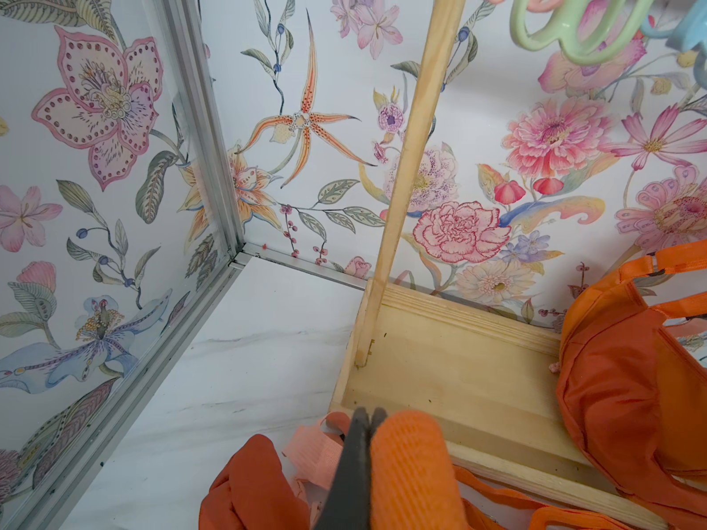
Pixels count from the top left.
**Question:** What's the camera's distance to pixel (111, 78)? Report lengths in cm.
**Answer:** 35.1

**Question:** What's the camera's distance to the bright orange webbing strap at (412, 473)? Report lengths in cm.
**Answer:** 6.6

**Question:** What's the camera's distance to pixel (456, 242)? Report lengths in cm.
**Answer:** 52.1

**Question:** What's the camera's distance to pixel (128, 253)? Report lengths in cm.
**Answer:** 44.6

